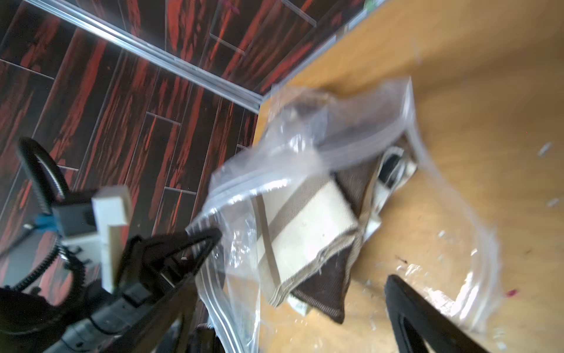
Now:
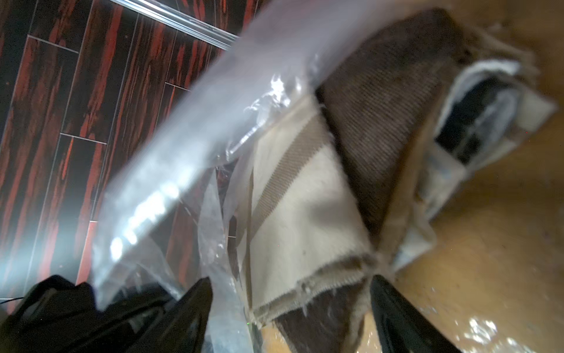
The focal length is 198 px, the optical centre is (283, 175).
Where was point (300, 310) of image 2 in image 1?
[316, 273]
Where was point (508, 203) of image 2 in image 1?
[406, 206]
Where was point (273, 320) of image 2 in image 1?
[293, 290]
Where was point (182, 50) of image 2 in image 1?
[165, 85]
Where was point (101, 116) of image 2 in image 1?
[75, 141]
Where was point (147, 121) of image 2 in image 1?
[125, 148]
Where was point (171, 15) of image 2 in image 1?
[157, 54]
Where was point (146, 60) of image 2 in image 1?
[128, 90]
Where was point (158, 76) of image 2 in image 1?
[140, 106]
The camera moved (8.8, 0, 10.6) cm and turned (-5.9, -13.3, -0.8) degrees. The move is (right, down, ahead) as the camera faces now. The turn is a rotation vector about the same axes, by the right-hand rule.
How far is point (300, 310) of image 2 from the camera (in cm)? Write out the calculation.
Match in image 1: (316, 273)
Lens distortion: small, but non-square pixels can throw off triangulation
Estimated depth ≈ 14.5 cm
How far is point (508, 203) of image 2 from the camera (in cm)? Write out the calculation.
Match in image 1: (406, 206)
Lens distortion: small
Corrected for the turn = (406, 206) rotated by (5.9, 13.3, 0.8) degrees = (479, 192)
Shift in x = 479 − 508 = -29 px
Pixels from centre = 479 − 283 = 196 px
Depth = (focal length × move right − pixels from centre × move ahead) / shift = (198 × 8.8 − 196 × 10.6) / (-29) = (1742.4 − 2077.6) / (-29) = -335.2 / (-29) = 11.6 cm
